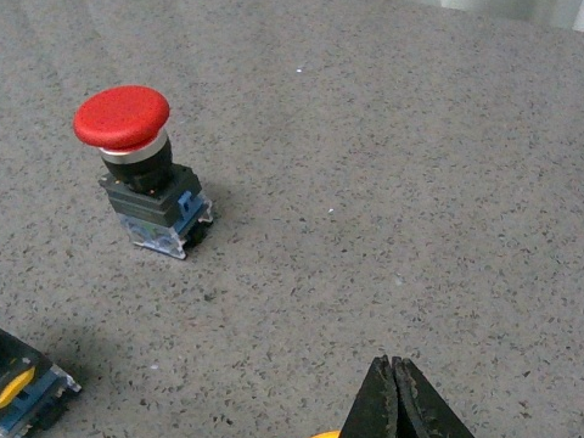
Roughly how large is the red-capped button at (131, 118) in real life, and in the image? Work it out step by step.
Actual size: about 3.7 cm
Endpoints: (74, 118), (167, 118)
Apparent size = 167 - 74 = 93 px
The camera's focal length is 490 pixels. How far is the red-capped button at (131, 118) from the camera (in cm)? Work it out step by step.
Depth = focal length * actual size / apparent size = 490 * 3.7 / 93 = 19.5 cm
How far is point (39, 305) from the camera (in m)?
0.228
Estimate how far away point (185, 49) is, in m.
0.374
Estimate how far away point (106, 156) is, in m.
0.199
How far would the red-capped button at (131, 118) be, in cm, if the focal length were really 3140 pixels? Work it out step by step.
Depth = focal length * actual size / apparent size = 3140 * 3.7 / 93 = 124.9 cm
